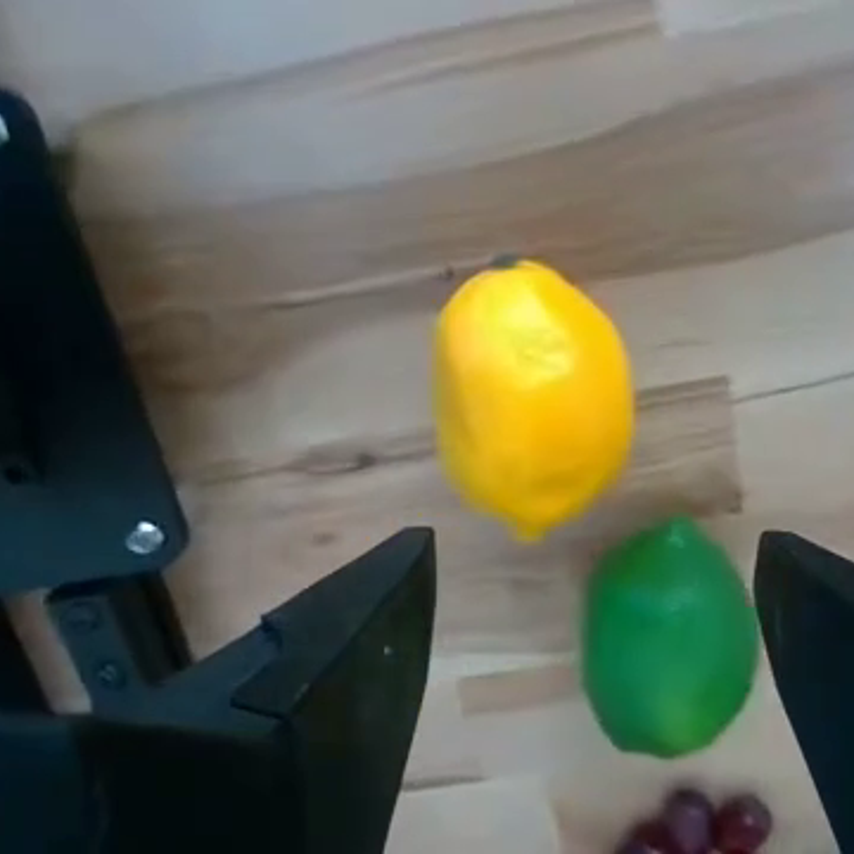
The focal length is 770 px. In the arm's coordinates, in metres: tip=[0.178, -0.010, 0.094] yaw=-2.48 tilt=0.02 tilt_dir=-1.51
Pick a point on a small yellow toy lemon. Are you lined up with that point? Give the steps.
Small yellow toy lemon: at (532, 371)
Where the gripper would land: (583, 413)
Offset right in the picture ~ -0.012 m
Offset up in the picture ~ 0.011 m
Picture right, in the arm's axes = (cos(yaw), sin(yaw)) = (cos(-2.48), sin(-2.48)) = (-0.789, -0.614)
Picture up, in the arm's axes = (-sin(yaw), cos(yaw)) = (0.614, -0.789)
Move = offset right * picture right + offset up * picture up = -0.012 * (-0.789, -0.614) + 0.011 * (0.614, -0.789) = (0.016, -0.001) m
Goal = tip + move = (0.178, -0.010) + (0.016, -0.001) = (0.194, -0.011) m
Distance to move = sqrt(0.016**2 + (-0.001)**2) = 0.016 m
Lined up (within 0.02 m)? 0.016 < 0.02, so yes
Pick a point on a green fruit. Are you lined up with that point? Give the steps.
Green fruit: at (670, 625)
Where the gripper would land: (583, 413)
Offset right in the picture ~ 0.024 m
Offset up in the picture ~ -0.059 m
Picture right, in the arm's axes = (cos(yaw), sin(yaw)) = (cos(-2.48), sin(-2.48)) = (-0.789, -0.614)
Picture up, in the arm's axes = (-sin(yaw), cos(yaw)) = (0.614, -0.789)
Move = offset right * picture right + offset up * picture up = 0.024 * (-0.789, -0.614) + (-0.059) * (0.614, -0.789) = (-0.055, 0.032) m
Goal = tip + move = (0.178, -0.010) + (-0.055, 0.032) = (0.123, 0.022) m
Distance to move = sqrt((-0.055)**2 + 0.032**2) = 0.064 m
Lined up (within 0.02 m)? 0.064 >= 0.02, so no
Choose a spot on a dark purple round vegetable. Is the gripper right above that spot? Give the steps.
Dark purple round vegetable: at (743, 819)
Where the gripper would land: (583, 413)
Offset right in the picture ~ 0.059 m
Offset up in the picture ~ -0.156 m
Picture right, in the arm's axes = (cos(yaw), sin(yaw)) = (cos(-2.48), sin(-2.48)) = (-0.789, -0.614)
Picture up, in the arm's axes = (-sin(yaw), cos(yaw)) = (0.614, -0.789)
Move = offset right * picture right + offset up * picture up = 0.059 * (-0.789, -0.614) + (-0.156) * (0.614, -0.789) = (-0.142, 0.087) m
Goal = tip + move = (0.178, -0.010) + (-0.142, 0.087) = (0.036, 0.077) m
Distance to move = sqrt((-0.142)**2 + 0.087**2) = 0.167 m
Lined up (within 0.02 m)? 0.167 >= 0.02, so no
